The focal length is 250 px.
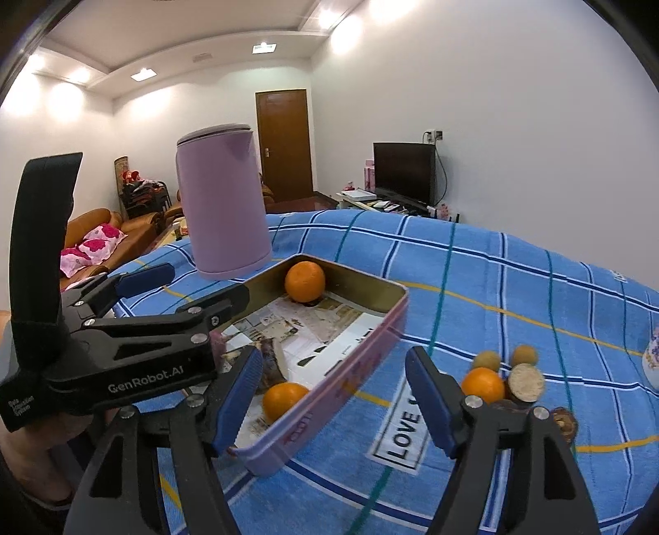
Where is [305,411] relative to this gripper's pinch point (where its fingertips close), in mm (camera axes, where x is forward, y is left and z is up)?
(7, 17, -40)

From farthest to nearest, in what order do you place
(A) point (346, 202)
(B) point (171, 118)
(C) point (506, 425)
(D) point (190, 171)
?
1. (B) point (171, 118)
2. (A) point (346, 202)
3. (D) point (190, 171)
4. (C) point (506, 425)

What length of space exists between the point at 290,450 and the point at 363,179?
9.322 ft

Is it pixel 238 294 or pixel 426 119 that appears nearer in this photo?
pixel 238 294

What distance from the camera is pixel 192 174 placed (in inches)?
11.46

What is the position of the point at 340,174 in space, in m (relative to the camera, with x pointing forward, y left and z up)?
(3.169, -0.110, 1.454)

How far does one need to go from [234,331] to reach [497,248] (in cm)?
34.9

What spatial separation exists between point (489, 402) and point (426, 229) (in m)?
0.268

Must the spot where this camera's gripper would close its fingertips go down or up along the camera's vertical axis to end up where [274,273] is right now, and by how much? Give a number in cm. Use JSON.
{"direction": "up", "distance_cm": 4.8}

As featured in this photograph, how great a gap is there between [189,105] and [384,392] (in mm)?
4694

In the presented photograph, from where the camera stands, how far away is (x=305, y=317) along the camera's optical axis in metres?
0.274

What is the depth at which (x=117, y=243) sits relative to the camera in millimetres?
1963

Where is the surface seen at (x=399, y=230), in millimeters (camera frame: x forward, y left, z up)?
(361, -100, 79)

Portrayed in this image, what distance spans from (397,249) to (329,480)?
291 millimetres

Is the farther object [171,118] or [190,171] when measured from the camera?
[171,118]

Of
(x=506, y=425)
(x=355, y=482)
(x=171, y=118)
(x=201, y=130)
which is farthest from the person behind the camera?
(x=171, y=118)

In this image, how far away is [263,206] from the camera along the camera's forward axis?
38.2cm

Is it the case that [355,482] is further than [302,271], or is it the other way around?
[302,271]

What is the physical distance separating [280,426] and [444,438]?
9.2cm

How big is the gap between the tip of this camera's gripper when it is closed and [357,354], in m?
0.047

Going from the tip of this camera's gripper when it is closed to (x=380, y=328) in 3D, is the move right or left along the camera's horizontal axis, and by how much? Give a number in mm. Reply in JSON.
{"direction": "right", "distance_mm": 36}

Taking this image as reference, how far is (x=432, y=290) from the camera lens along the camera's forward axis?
0.934 ft

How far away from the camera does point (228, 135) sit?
0.275m

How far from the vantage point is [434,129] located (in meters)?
1.471

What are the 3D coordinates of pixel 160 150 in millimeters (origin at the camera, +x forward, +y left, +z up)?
(3027, 2845, 2198)

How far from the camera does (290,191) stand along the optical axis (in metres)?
4.192

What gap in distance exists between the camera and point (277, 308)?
0.941 ft
